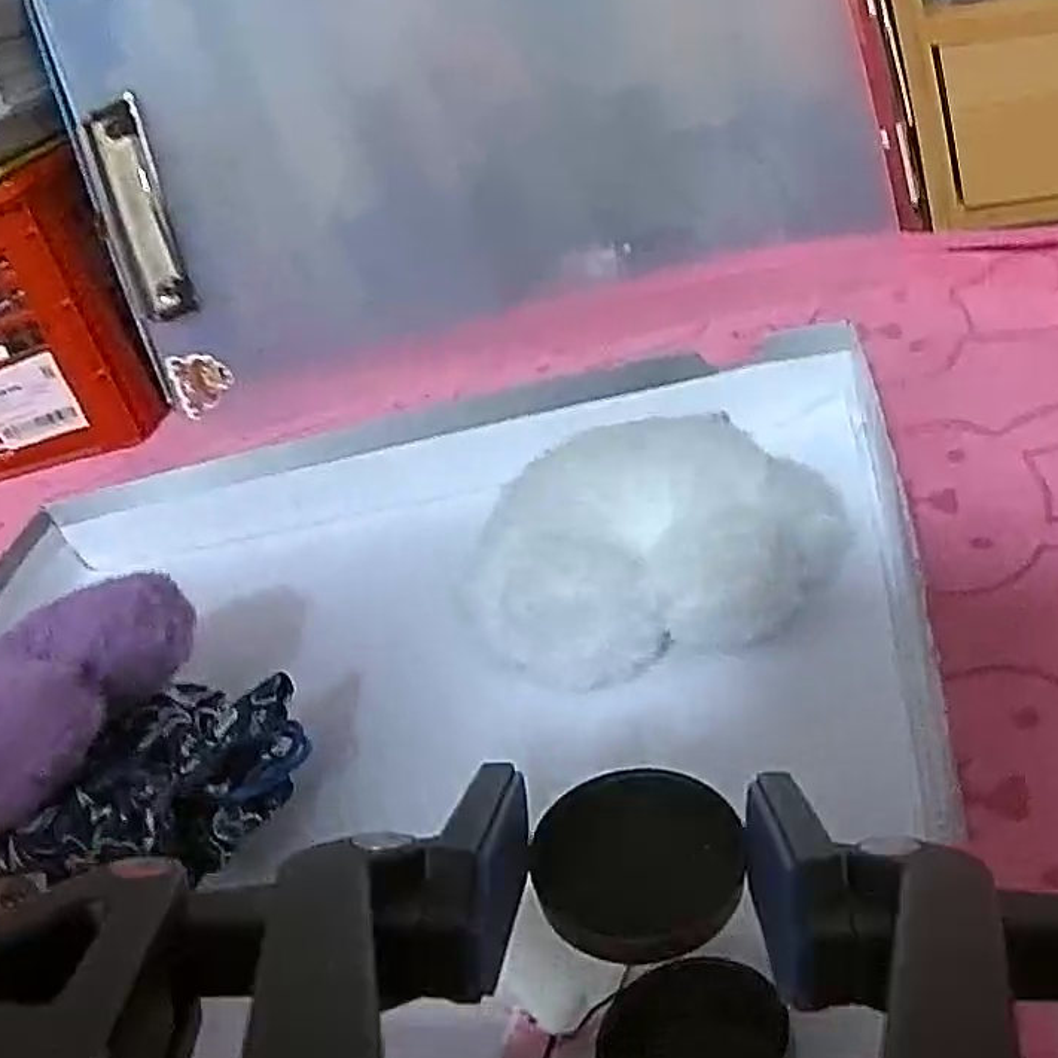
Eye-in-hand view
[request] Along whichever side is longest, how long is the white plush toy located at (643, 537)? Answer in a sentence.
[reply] I'd guess 3.7 inches.
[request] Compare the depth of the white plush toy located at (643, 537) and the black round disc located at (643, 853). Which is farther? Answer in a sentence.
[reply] The white plush toy is the farther one.
